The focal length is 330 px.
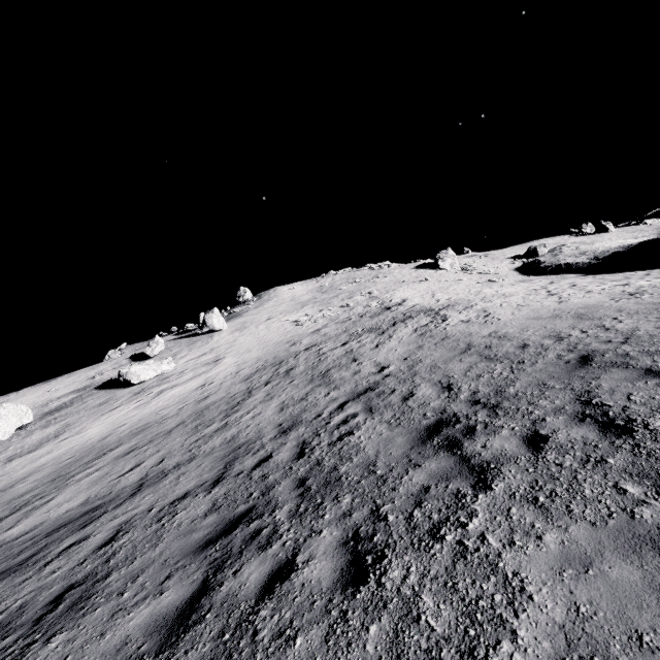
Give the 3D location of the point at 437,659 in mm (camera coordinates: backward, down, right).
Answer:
(-2562, 2558, 837)

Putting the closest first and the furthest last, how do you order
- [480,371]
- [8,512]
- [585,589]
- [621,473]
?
[585,589] → [621,473] → [480,371] → [8,512]

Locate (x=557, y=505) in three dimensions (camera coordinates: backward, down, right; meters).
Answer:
(-3.68, 1.96, 2.54)

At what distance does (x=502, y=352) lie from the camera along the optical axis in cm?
1016

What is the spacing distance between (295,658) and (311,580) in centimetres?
86

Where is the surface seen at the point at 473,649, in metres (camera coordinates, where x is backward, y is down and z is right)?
(-2.55, 2.47, 1.11)

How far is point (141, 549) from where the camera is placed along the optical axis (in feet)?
19.5

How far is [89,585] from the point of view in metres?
5.33

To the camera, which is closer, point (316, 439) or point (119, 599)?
point (119, 599)

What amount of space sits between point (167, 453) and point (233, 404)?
341 cm

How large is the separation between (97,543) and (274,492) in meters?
3.87

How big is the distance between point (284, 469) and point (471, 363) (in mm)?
6343

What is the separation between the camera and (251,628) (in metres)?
3.43

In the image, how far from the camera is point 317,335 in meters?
24.5

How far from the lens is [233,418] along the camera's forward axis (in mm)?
12531

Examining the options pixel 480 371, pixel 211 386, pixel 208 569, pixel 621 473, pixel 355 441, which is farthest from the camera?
pixel 211 386

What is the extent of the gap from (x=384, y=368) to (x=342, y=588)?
9270 millimetres

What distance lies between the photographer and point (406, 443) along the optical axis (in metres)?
6.45

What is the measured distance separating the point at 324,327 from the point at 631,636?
1011 inches

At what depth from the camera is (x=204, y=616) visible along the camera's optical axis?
383 centimetres

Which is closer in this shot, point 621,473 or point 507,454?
point 621,473

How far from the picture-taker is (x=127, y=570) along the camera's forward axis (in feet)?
17.6

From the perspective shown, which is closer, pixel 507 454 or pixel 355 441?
pixel 507 454
